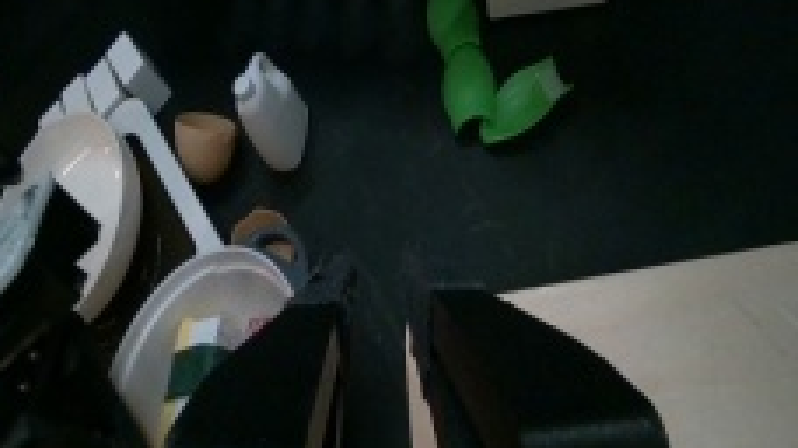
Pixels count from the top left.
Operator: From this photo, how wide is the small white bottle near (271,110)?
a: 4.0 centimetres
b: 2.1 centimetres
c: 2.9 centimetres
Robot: a
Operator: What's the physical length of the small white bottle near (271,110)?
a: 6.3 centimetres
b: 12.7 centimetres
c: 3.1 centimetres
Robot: a
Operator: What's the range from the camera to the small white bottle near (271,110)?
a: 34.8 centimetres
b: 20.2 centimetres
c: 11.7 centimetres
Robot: a
